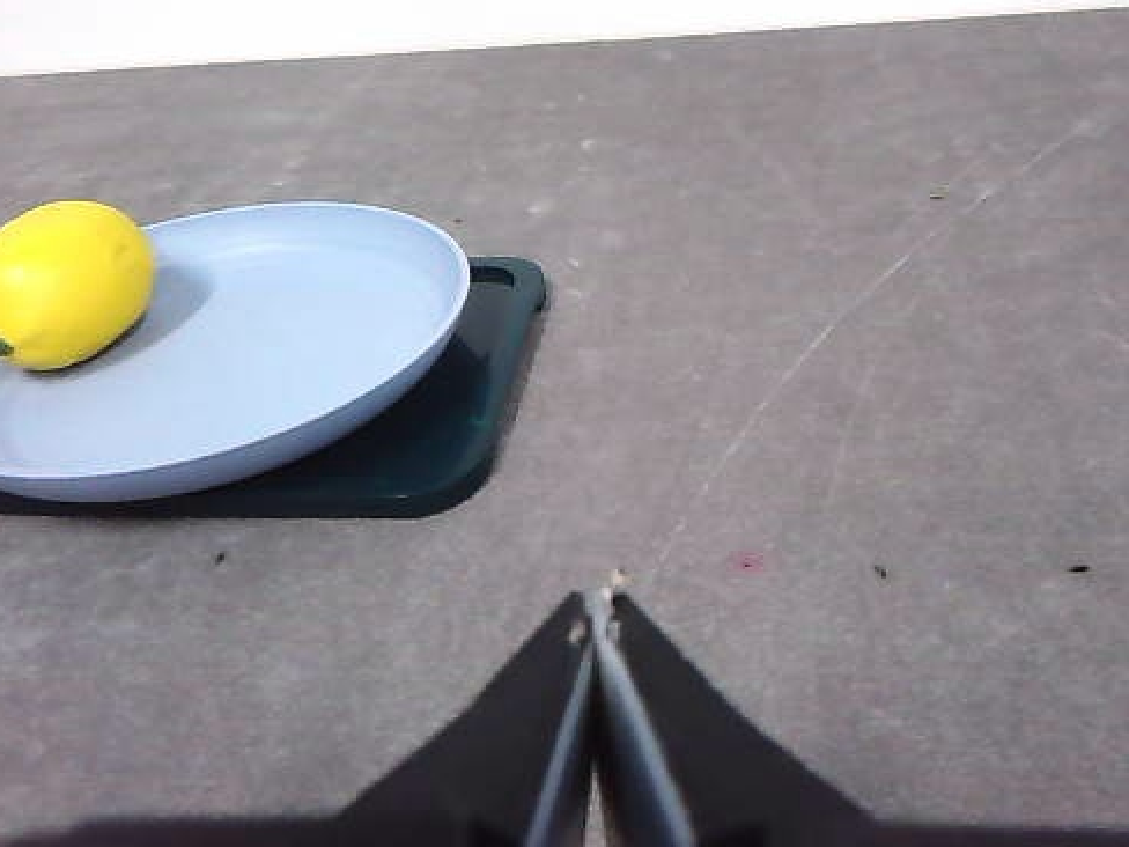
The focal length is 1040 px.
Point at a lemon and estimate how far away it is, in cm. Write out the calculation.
Location: (61, 276)
Opposite edges: (14, 218), (101, 349)
Size in pixels = √((101 − 14)² + (349 − 218)²) = 157 px
Actual size ≈ 5.7 cm
Distance from the camera = focal length × actual size / size in pixels = 1040 × 5.7 / 157 = 37.8 cm
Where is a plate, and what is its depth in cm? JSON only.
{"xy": [297, 315], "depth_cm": 42.0}
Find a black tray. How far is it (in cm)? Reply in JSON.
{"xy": [422, 457], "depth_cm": 34.4}
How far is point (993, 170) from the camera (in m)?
0.50
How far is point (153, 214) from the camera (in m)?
0.55
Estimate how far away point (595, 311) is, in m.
0.43
